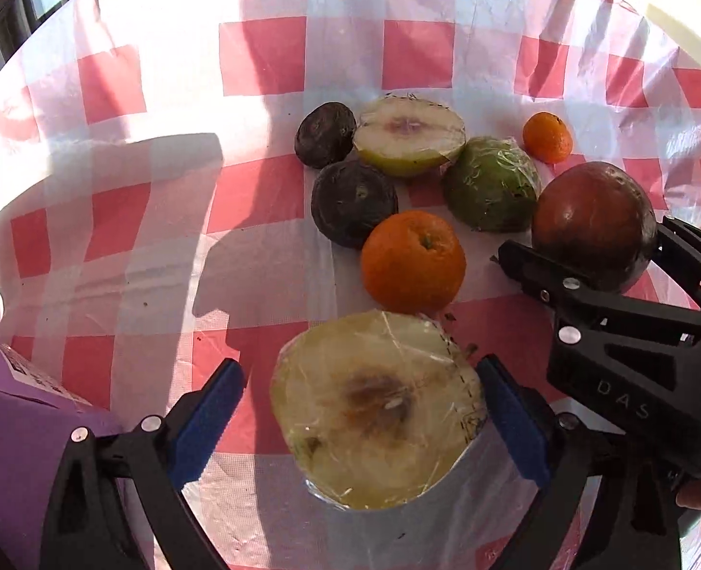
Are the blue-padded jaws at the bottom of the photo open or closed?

Open, spread wide apart.

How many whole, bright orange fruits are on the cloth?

There are two bright orange fruits.

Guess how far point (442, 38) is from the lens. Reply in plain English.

Maybe 145 mm.

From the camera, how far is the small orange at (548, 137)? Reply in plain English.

Close to 150 mm.

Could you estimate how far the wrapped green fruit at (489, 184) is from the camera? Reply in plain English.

Roughly 127 mm.

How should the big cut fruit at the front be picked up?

Grip it gently by its sides so the soft flesh isn't squashed and the plastic wrap doesn't tear.

